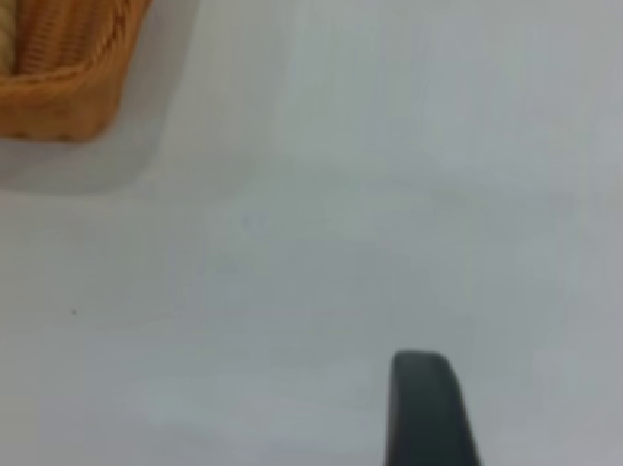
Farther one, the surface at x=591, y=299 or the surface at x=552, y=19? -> The surface at x=552, y=19 lies farther out.
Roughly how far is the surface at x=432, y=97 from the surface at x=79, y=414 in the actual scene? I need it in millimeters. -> The distance is about 272 millimetres.
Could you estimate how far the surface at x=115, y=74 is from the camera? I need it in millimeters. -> 460 millimetres, roughly.
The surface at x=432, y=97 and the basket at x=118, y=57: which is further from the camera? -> the surface at x=432, y=97
